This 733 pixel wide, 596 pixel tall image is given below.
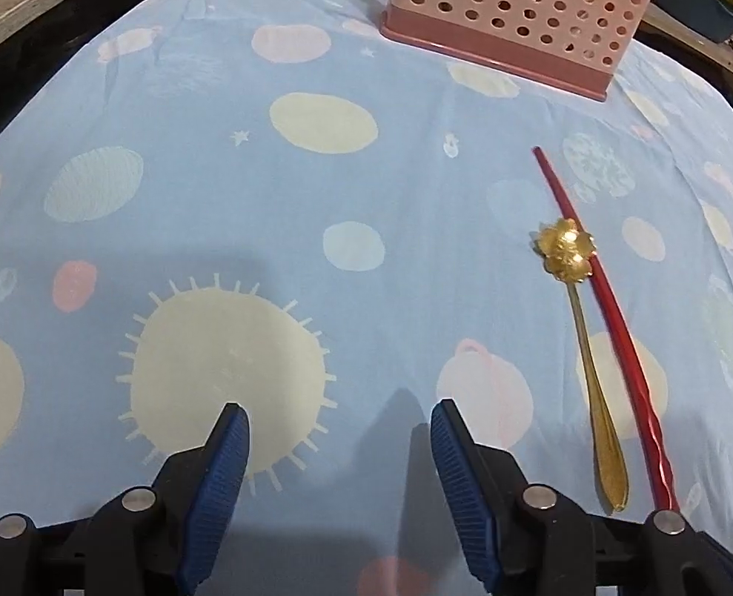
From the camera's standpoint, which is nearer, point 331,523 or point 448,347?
point 331,523

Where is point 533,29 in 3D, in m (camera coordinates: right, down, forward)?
(0.119, -0.185, 0.263)

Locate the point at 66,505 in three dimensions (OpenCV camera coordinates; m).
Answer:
(-0.086, 0.061, 0.101)

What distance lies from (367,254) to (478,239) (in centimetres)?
4.9

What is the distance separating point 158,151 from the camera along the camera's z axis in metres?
0.183

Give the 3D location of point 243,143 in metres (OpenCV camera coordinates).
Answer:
(-0.055, -0.070, 0.194)

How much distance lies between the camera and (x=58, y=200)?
0.524 feet

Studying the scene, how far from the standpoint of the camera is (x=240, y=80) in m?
0.222

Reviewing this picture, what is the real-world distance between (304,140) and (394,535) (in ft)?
0.548

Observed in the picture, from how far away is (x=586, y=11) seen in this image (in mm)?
246

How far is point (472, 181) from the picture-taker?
0.671ft

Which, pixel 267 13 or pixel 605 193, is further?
pixel 267 13

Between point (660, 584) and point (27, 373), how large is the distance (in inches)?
6.89

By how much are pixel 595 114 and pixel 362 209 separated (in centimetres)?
21.0

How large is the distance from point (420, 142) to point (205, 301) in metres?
0.131

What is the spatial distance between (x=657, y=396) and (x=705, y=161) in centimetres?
25.5

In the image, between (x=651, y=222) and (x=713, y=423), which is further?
(x=651, y=222)

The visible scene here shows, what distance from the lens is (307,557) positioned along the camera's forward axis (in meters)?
0.109

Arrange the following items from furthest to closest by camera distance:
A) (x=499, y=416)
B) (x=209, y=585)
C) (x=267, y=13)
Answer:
(x=267, y=13) → (x=499, y=416) → (x=209, y=585)

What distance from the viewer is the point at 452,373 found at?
0.148 metres

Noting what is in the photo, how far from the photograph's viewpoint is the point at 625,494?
0.130m

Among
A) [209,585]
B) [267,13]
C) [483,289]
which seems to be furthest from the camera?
[267,13]

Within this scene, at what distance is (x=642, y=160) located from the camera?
253 mm
